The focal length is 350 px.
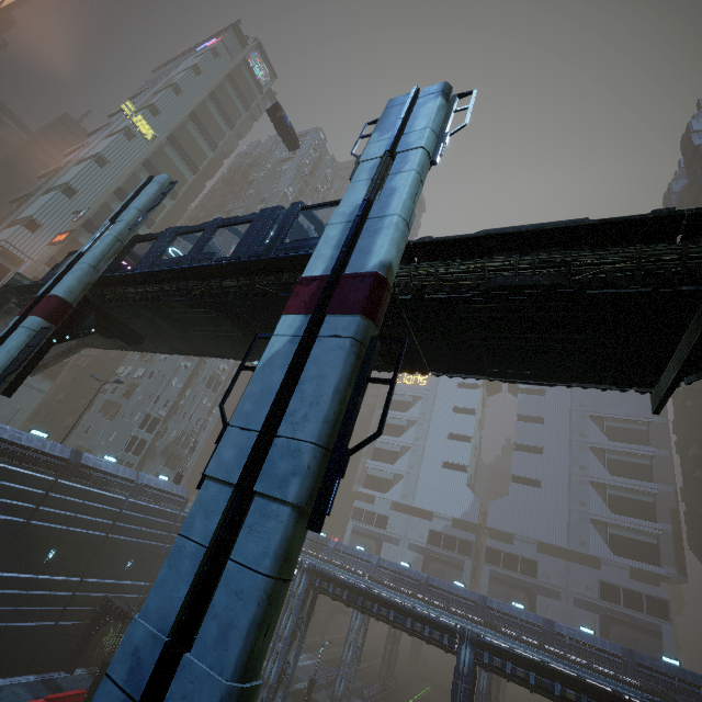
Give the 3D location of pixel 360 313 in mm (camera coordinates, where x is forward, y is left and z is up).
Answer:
(6594, -175, 711)

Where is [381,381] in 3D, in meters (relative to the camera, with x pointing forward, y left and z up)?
(6.02, -0.52, -0.52)

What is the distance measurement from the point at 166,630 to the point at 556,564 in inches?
2670

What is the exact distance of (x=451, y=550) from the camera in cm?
6162

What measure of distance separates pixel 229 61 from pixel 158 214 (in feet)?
111

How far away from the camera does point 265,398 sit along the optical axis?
638 cm

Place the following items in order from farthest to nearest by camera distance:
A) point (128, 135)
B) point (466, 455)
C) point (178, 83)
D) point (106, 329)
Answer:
1. point (466, 455)
2. point (178, 83)
3. point (128, 135)
4. point (106, 329)

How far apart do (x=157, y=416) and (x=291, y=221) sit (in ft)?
142

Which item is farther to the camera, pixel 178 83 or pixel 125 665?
pixel 178 83

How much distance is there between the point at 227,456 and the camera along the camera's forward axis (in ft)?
19.6

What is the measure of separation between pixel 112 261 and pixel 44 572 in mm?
24071

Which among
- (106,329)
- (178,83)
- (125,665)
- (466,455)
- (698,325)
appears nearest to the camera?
(125,665)

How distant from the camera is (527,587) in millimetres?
54875

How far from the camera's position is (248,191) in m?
67.6

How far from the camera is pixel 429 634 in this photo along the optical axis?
24.7 metres

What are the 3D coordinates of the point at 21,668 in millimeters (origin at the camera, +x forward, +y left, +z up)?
(24203, 22728, -21896)

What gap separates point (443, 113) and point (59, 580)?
122 ft

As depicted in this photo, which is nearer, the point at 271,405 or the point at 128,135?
the point at 271,405

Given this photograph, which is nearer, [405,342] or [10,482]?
[405,342]

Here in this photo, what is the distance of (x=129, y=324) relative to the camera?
17172mm

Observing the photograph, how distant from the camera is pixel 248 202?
6450 centimetres

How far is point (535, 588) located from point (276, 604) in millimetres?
66834

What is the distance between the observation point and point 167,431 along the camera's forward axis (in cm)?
4934
